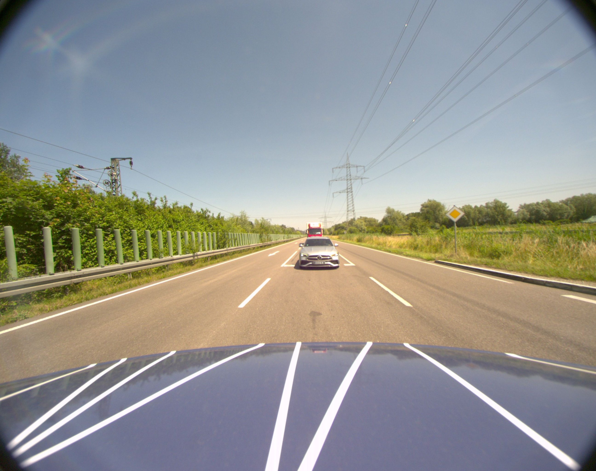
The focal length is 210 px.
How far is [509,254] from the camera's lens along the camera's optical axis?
9577mm

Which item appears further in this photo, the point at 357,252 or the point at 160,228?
the point at 357,252

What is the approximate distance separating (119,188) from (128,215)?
28.8ft

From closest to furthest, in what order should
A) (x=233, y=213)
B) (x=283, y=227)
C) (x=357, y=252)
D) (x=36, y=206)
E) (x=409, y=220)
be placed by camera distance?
(x=36, y=206) → (x=357, y=252) → (x=233, y=213) → (x=409, y=220) → (x=283, y=227)

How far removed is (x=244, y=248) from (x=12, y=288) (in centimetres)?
1508

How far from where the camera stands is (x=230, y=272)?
978 centimetres

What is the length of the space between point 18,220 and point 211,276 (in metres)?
6.38

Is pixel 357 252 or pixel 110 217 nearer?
pixel 110 217

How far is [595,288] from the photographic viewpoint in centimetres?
518

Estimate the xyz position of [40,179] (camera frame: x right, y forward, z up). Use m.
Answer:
(-9.90, 8.01, 2.24)

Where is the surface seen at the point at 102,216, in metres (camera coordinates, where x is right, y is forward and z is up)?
(-9.13, 9.73, 0.97)

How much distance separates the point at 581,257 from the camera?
6.66m

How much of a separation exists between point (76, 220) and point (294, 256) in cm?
1175

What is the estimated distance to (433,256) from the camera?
1197 centimetres

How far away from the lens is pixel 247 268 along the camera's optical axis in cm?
1107

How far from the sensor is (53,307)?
5152 mm

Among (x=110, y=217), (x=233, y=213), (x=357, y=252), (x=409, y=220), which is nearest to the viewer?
(x=110, y=217)

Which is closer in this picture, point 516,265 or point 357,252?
point 516,265

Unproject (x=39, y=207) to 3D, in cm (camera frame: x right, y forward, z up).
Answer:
(-931, 750, 108)

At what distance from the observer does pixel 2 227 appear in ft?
23.7

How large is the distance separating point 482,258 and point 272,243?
2840cm

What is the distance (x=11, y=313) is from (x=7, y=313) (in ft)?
0.18

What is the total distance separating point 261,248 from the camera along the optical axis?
1018 inches
